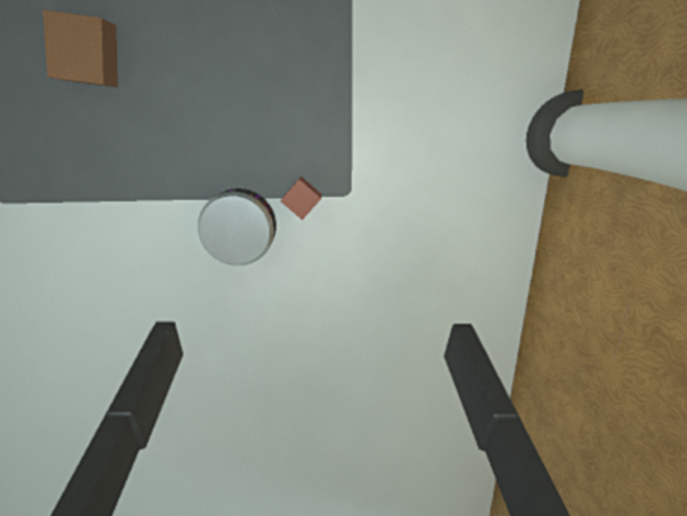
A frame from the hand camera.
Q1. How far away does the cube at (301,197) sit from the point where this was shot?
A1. Roughly 37.9 centimetres

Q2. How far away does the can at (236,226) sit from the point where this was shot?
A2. Roughly 38.3 centimetres

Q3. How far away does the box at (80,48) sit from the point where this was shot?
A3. Roughly 32.1 centimetres

